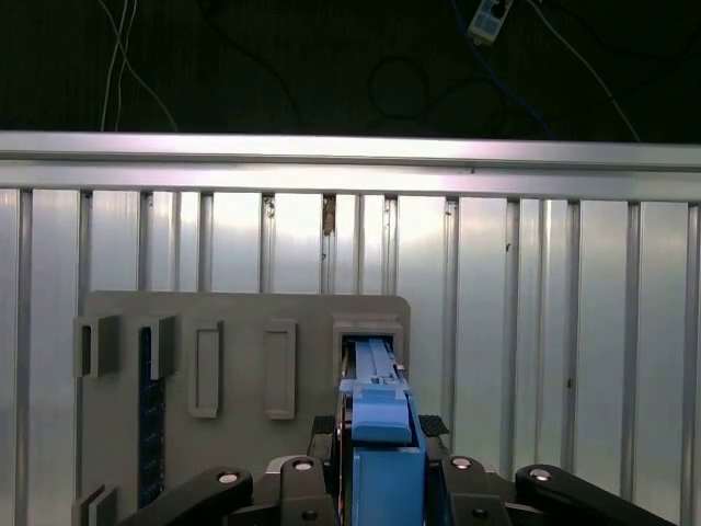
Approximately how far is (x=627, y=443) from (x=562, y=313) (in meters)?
0.10

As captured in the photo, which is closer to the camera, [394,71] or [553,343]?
[553,343]

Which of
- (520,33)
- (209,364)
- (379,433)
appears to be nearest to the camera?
(379,433)

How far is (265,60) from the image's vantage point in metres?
1.10

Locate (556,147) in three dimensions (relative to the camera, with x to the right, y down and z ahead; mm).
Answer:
(135, -78, 279)

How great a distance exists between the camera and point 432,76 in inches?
43.10

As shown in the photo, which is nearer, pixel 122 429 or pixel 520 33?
pixel 122 429

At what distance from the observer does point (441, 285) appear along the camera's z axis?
0.28 meters

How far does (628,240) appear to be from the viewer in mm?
282

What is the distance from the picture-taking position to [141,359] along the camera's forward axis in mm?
249

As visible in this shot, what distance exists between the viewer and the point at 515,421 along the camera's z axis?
0.28 meters

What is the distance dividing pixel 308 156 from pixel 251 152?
0.122 ft

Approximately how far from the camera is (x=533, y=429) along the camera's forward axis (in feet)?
0.92

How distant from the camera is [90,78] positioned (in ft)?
3.63

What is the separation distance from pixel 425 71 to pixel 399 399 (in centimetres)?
111.2

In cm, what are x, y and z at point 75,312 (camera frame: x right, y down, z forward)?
(-17.9, 3.0, 28.3)

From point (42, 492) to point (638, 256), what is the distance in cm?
42.0

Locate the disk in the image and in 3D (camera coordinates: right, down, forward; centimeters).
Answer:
(379, 410), at (1.0, 4.3, 13.1)
